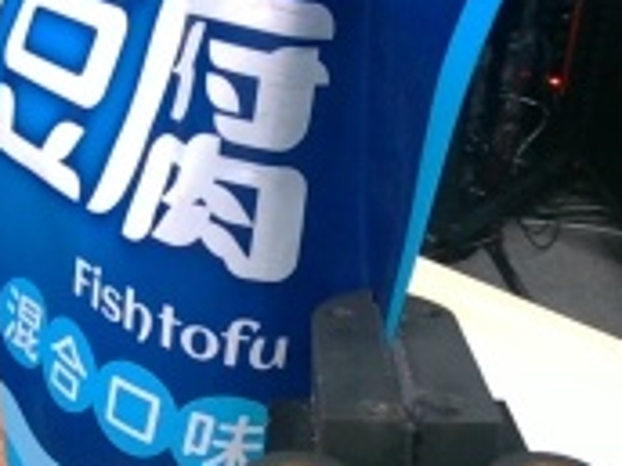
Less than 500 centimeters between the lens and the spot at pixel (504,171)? yes
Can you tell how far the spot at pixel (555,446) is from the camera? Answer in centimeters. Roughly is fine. Looks like 42 centimeters.
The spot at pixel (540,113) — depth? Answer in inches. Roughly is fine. Approximately 81 inches.
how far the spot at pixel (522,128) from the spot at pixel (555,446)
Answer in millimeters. They're about 1685 millimeters apart.
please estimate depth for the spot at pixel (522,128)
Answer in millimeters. 2014 millimeters, roughly.
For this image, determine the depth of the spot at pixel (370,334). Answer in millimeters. The camera is 94 millimeters from the spot at pixel (370,334).
